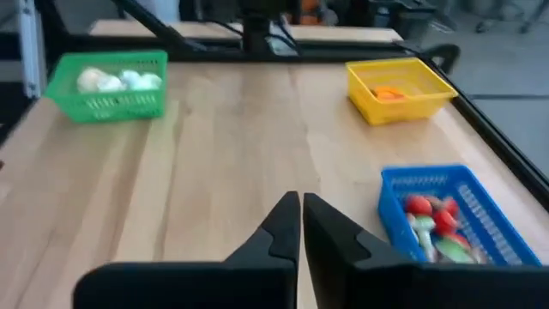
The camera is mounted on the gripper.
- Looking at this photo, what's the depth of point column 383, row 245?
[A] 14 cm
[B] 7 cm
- B
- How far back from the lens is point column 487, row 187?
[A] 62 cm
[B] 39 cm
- B
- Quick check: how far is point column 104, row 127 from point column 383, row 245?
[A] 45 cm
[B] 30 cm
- A
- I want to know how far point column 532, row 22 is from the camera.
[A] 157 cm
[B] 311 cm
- B
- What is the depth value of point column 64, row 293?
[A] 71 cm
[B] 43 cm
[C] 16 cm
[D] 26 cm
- D
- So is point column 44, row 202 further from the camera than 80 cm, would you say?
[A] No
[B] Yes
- A
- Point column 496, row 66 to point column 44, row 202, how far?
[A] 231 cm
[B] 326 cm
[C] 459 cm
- B
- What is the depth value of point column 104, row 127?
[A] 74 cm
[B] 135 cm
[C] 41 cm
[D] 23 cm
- C
